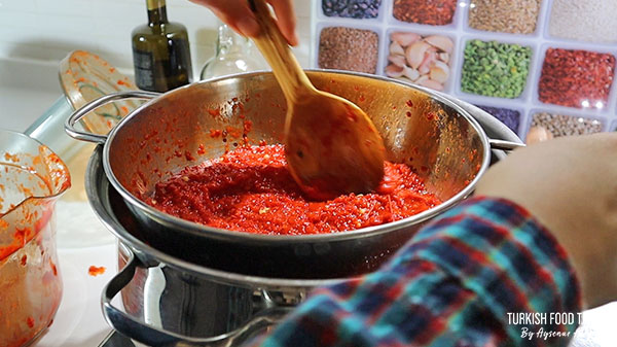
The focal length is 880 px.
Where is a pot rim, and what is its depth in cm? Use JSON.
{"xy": [293, 239], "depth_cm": 60.1}
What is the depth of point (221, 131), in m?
0.859
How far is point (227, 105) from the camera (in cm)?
84.6
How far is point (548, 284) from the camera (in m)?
0.508
